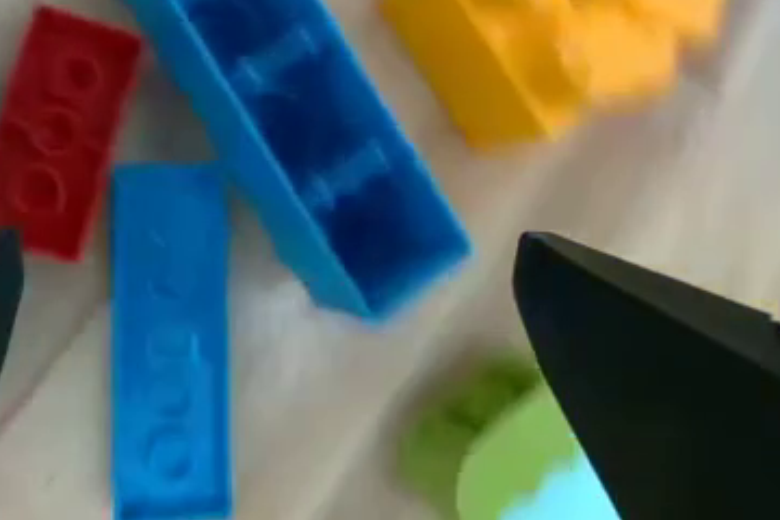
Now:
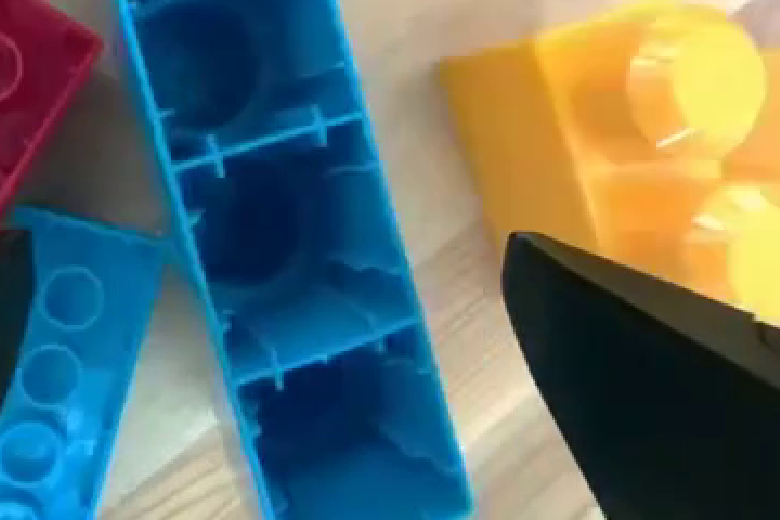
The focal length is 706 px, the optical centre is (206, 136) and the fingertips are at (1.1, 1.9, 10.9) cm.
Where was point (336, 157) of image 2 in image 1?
[326, 57]
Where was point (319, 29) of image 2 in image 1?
out of view
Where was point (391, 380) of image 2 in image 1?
[400, 182]
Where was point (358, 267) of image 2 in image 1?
[361, 122]
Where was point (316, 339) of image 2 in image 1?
[347, 171]
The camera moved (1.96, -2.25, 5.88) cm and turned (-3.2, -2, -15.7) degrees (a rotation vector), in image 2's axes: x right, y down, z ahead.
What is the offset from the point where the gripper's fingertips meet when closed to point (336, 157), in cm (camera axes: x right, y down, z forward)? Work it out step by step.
In image 1: (326, 57)
Lens distortion: small
Corrected for the turn = (326, 57) rotated by (3.2, 2, 15.7) degrees = (375, 56)
Disparity in y = 56 - 157 = -101 px
Pixels from centre = 56 - 136 = -80 px
Depth = (focal length * move down - pixels from centre * move ahead) / disparity = (706 * (-2.25) - (-80) * 5.88) / (-101) = (-1588.5 - (-470.4)) / (-101) = -1118.1 / (-101) = 11.1 cm
Right of the camera = (x - centre x) * depth / focal length = (336 - 206) * 11.1 / 706 = 2.0 cm
Down from the camera = (y - centre y) * depth / focal length = (157 - 136) * 11.1 / 706 = 0.3 cm
Offset = (right, down, depth) - fingertips = (2.0, 0.3, 11.1) - (1.1, 1.9, 10.9) = (0.9, -1.6, 0.2) cm
Is that point where the fingertips would close? maybe
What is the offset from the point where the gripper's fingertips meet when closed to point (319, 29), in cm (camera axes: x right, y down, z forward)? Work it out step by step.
In image 1: out of view, so can't triangulate
Depth ≈ 10.9 cm
Right of the camera = (x - centre x) * depth / focal length = (319 - 206) * 10.9 / 706 = 1.7 cm
Down from the camera = (y - centre y) * depth / focal length = (29 - 136) * 10.9 / 706 = -1.7 cm
Offset = (right, down, depth) - fingertips = (1.7, -1.7, 10.9) - (1.1, 1.9, 10.9) = (0.6, -3.6, 0.0) cm
Is that point where the fingertips would close? no
